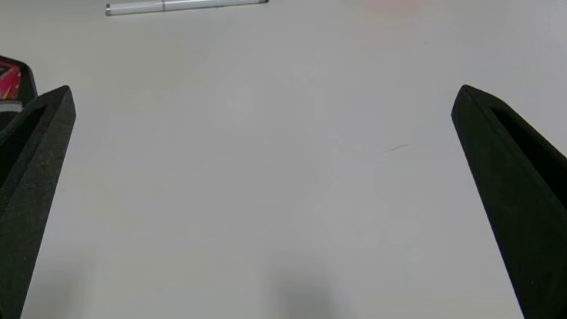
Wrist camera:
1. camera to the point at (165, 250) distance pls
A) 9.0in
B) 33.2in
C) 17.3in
A
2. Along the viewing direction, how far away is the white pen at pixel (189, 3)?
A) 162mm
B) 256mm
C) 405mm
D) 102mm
C
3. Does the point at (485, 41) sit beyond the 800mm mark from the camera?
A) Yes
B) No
B
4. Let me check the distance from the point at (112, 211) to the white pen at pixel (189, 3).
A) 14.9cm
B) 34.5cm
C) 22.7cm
C
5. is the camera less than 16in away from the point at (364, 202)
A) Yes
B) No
A
